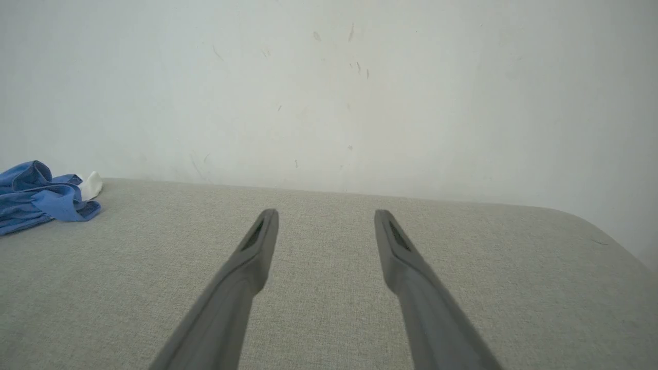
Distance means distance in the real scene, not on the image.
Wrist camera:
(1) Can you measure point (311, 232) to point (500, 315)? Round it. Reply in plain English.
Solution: Measured point to point, point (311, 232) and point (500, 315) are 9 inches apart.
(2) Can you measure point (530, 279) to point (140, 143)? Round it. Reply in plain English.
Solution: Measured point to point, point (530, 279) and point (140, 143) are 32 inches apart.
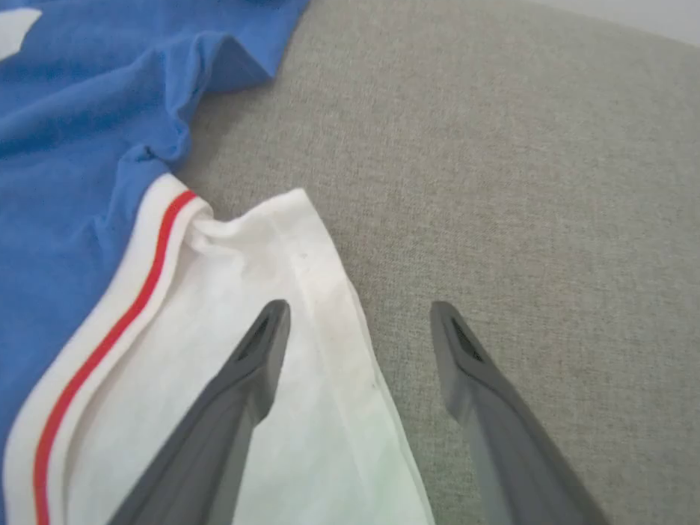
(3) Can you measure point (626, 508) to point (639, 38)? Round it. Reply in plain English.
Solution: Measured point to point, point (626, 508) and point (639, 38) are 13 inches apart.
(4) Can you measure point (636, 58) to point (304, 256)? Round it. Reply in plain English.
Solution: Measured point to point, point (636, 58) and point (304, 256) are 12 inches apart.
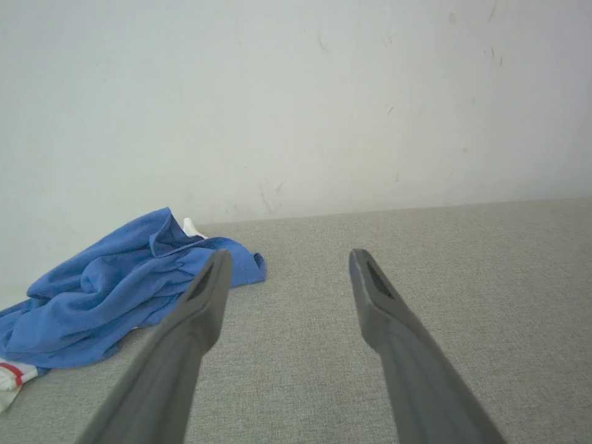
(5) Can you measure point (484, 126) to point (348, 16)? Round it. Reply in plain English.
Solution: Measured point to point, point (484, 126) and point (348, 16) are 12 inches apart.
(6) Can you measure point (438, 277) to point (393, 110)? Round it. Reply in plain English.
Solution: Measured point to point, point (438, 277) and point (393, 110) are 13 inches apart.
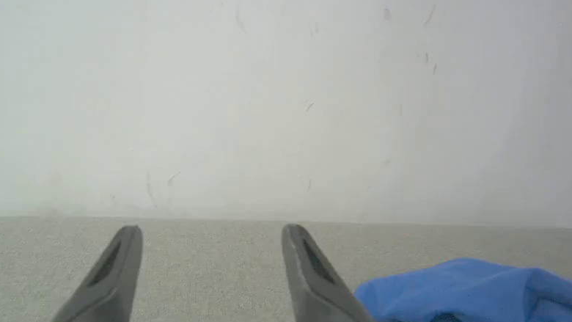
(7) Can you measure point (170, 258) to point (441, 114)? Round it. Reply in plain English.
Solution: Measured point to point, point (170, 258) and point (441, 114) are 19 inches apart.
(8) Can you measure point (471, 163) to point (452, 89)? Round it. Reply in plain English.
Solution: Measured point to point, point (471, 163) and point (452, 89) are 6 inches apart.
